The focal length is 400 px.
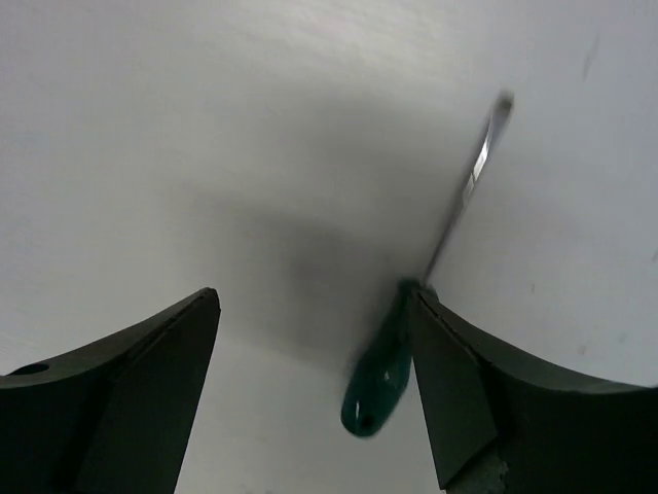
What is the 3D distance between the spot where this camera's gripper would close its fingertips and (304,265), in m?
0.078

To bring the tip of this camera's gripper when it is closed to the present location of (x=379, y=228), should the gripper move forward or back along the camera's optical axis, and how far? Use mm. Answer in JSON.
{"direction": "forward", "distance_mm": 66}

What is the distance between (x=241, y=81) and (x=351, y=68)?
0.174ft

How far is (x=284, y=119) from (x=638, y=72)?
163 millimetres

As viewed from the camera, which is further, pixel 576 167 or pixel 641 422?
pixel 576 167

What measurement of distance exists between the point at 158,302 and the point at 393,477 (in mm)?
201

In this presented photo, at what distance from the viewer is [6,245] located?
0.779 feet

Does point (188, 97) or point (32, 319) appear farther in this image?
point (32, 319)

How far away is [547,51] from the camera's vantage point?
0.178 metres

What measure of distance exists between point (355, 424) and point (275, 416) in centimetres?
6.0

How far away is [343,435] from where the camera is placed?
0.892ft

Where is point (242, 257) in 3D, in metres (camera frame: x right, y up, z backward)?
(-0.049, -0.003, -0.228)

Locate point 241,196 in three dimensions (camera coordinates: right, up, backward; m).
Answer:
(-0.047, 0.030, -0.214)

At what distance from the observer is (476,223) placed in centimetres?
21.0

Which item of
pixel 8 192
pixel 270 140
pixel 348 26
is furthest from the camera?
pixel 8 192

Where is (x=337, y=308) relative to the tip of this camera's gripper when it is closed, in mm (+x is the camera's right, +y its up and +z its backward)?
(11, -16, -86)

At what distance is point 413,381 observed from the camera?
251 mm

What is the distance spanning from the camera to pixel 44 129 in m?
0.209

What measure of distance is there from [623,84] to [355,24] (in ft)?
0.410

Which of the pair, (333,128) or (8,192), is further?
(8,192)

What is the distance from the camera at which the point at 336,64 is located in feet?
0.612

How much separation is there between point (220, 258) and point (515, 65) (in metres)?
0.178

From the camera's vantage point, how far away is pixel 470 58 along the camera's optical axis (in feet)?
0.594

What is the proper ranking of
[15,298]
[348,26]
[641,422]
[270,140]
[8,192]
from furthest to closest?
1. [15,298]
2. [8,192]
3. [270,140]
4. [348,26]
5. [641,422]

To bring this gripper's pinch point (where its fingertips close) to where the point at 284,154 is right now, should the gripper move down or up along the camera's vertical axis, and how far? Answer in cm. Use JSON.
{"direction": "up", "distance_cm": 6.6}

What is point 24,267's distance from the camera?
0.795 feet

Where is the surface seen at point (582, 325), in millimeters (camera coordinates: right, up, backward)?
(145, -42, -229)
